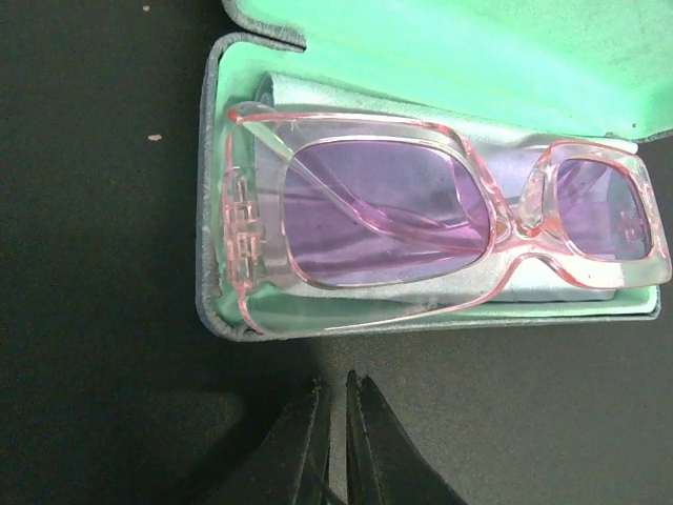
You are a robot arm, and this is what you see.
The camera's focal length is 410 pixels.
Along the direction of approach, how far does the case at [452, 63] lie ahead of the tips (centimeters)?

I'd say 5.3 centimeters.

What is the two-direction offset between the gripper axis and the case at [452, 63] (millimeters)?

To line the gripper up with the case at [452, 63] in its own frame, it should move 30 millimeters to the right and 70 millimeters up.

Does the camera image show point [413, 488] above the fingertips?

No.

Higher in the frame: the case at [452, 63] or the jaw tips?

The case at [452, 63] is higher in the frame.

